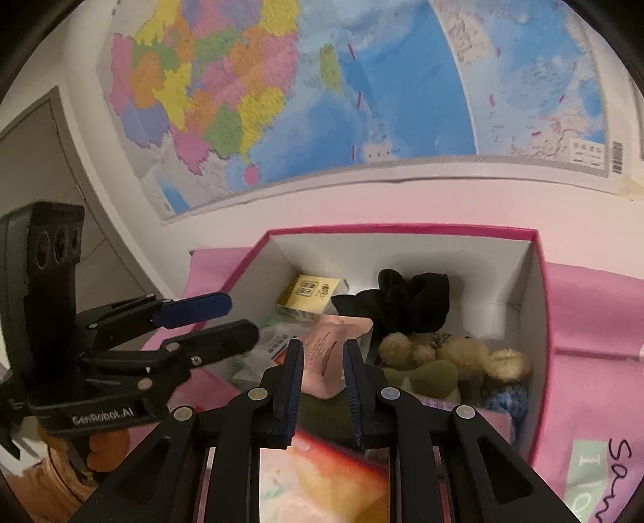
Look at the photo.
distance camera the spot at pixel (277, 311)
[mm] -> ~314 millimetres
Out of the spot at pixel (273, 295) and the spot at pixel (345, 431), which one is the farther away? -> The spot at pixel (273, 295)
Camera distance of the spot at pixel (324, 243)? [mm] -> ~261 millimetres
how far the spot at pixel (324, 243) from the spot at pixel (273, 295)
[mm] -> ~97 millimetres
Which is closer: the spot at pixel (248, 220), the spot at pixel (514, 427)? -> The spot at pixel (514, 427)
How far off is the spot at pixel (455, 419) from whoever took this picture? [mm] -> ~61 millimetres
